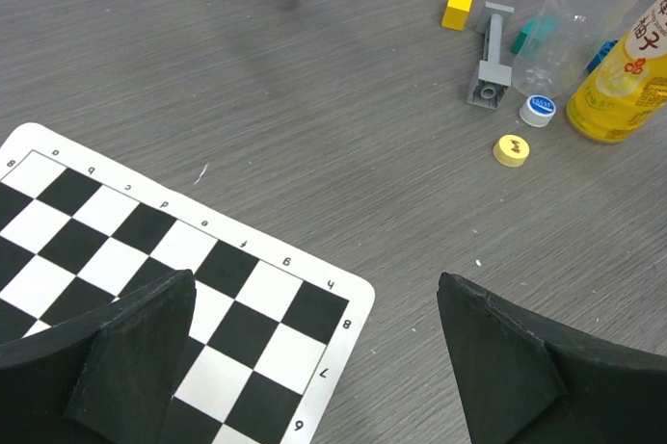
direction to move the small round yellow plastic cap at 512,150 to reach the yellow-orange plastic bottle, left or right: right
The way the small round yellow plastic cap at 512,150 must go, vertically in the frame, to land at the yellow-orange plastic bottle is up.
